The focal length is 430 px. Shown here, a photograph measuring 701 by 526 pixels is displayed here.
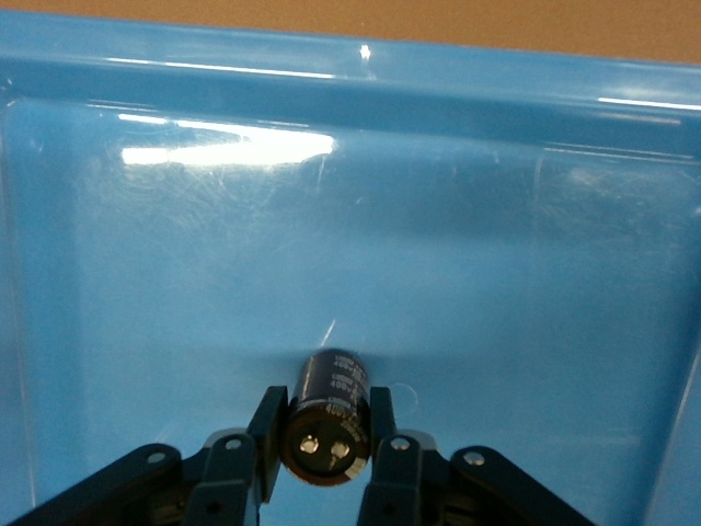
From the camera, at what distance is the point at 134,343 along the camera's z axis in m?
0.185

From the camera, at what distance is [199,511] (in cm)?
8.6

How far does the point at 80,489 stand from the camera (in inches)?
3.90

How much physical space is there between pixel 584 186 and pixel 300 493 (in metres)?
0.178

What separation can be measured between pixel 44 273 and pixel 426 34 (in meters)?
0.183

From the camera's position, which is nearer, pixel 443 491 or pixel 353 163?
pixel 443 491

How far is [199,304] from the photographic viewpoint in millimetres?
179

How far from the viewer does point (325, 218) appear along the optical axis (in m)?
0.167

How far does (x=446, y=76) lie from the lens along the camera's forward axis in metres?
0.127

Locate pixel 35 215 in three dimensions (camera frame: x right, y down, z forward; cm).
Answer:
(-13.3, -2.2, 17.5)

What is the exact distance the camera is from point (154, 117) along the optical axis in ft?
0.534

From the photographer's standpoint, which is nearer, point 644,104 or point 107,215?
point 644,104

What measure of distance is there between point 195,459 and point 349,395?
52mm

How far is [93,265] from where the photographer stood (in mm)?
178

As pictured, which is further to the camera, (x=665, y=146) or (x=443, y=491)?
(x=665, y=146)

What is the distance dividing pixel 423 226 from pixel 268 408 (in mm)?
87

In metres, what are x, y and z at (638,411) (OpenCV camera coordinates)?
(0.117, 0.059, 0.174)

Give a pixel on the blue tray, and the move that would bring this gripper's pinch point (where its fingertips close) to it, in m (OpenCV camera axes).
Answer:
(330, 82), offset (0.003, -0.121, -0.030)
